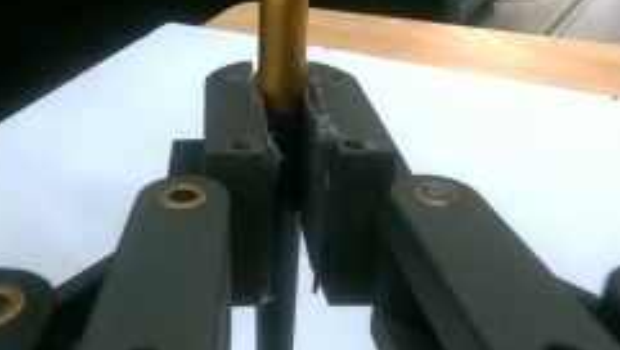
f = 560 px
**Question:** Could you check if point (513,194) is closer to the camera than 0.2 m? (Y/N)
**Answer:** N

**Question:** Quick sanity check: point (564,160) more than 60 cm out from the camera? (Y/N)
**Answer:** N

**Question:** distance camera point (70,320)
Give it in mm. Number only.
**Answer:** 64

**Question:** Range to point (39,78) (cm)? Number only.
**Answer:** 110.7

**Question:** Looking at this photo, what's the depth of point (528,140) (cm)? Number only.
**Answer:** 32.2

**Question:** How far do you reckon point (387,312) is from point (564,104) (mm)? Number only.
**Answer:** 297

